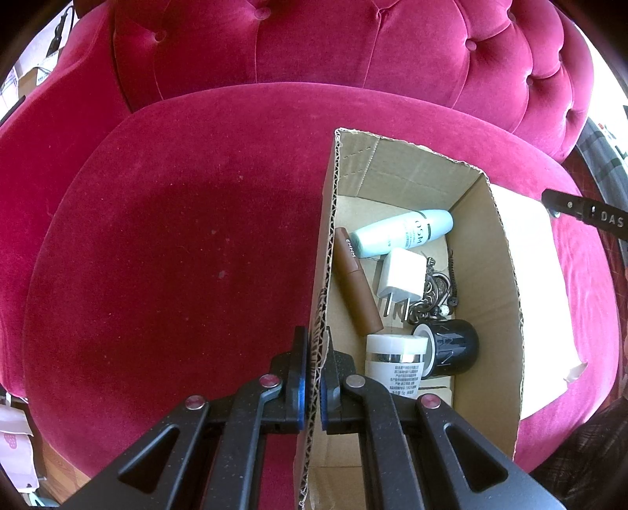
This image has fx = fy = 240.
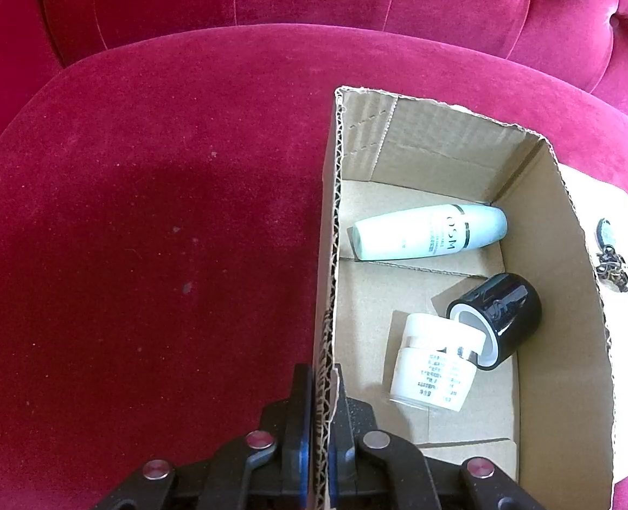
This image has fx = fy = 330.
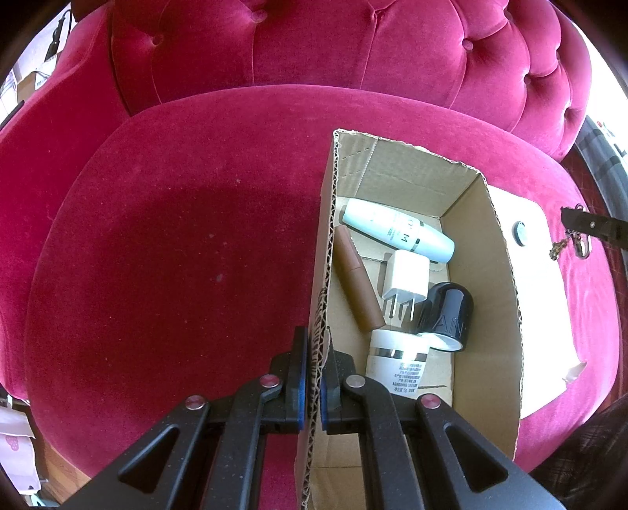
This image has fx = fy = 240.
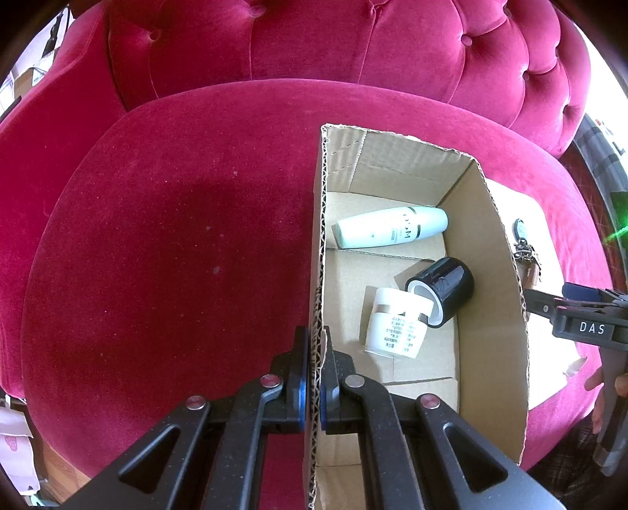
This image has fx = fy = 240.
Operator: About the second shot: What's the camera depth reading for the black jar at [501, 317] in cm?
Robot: 12.6 centimetres
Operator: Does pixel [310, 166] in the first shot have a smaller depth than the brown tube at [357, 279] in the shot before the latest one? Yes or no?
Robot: No
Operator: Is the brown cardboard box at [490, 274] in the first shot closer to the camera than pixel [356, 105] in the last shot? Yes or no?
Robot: Yes
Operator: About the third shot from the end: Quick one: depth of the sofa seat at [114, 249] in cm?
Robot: 17.4 centimetres
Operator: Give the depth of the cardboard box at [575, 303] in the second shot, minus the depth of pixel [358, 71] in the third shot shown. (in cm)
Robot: -18.0 centimetres
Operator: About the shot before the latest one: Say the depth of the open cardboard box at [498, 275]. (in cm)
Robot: 12.1 centimetres
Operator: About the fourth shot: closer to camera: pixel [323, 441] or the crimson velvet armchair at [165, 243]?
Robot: Pixel [323, 441]
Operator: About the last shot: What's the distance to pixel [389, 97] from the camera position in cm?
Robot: 27.4 centimetres
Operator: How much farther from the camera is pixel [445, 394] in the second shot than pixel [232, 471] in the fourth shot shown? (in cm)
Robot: 7.6 centimetres
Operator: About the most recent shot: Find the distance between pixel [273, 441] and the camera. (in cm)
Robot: 12.5 centimetres
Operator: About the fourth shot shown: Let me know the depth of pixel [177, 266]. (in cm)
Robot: 16.5 centimetres
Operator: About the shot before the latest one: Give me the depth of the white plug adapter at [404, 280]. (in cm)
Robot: 14.6 centimetres
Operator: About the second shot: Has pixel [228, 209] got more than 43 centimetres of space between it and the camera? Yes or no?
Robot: No
